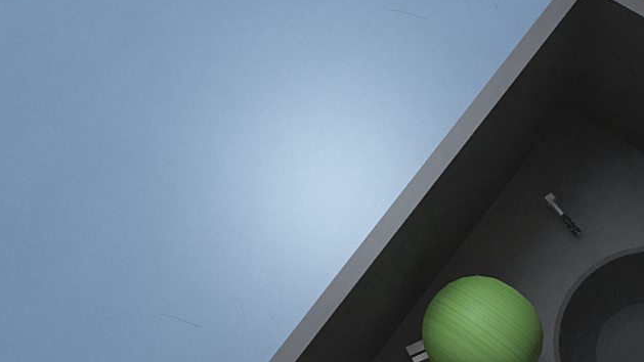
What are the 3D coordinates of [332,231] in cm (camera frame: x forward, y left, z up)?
(78.3, -0.7, -3.6)

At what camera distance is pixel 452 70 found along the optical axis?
81.4 cm

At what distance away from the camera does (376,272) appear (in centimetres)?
61.3

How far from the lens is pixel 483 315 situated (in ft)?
2.06

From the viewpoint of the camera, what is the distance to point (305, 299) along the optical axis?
0.77m

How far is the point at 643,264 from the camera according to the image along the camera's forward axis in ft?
2.06

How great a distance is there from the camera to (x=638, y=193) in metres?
0.76

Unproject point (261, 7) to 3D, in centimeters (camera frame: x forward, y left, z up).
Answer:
(85.4, 4.7, 13.4)

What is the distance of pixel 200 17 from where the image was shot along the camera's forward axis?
0.86m

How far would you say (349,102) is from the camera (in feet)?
2.68

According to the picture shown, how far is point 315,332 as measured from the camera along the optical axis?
584mm
